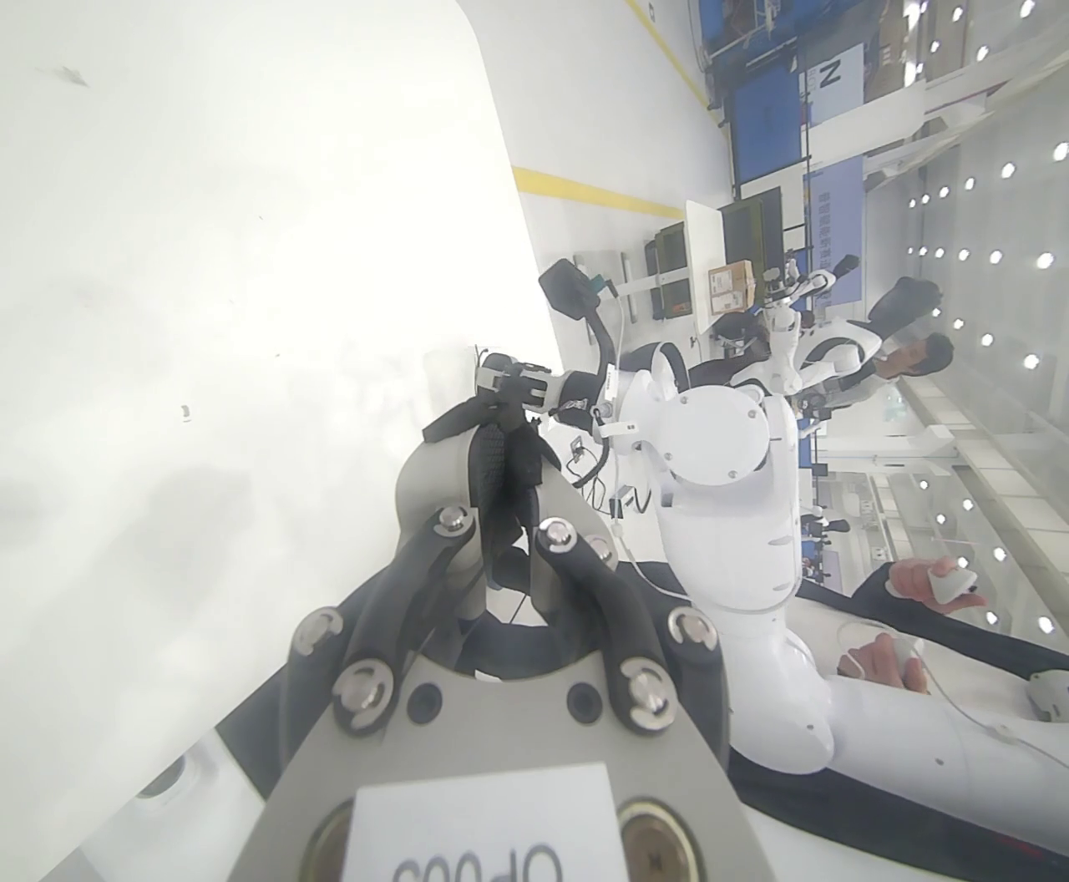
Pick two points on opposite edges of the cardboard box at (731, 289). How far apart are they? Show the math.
Actual size: about 23.9 cm
Edges: (725, 266), (737, 310)
Size in pixels = sqrt((737 - 725)^2 + (310 - 266)^2) = 46 px
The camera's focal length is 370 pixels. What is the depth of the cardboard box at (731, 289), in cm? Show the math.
Depth = focal length * actual size / size in pixels = 370 * 23.9 / 46 = 192.2 cm
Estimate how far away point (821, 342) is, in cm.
184.6
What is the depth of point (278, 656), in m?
0.30
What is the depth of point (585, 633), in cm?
7.9
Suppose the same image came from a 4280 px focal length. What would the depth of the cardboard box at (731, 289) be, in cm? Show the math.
Depth = focal length * actual size / size in pixels = 4280 * 23.9 / 46 = 2223.7 cm
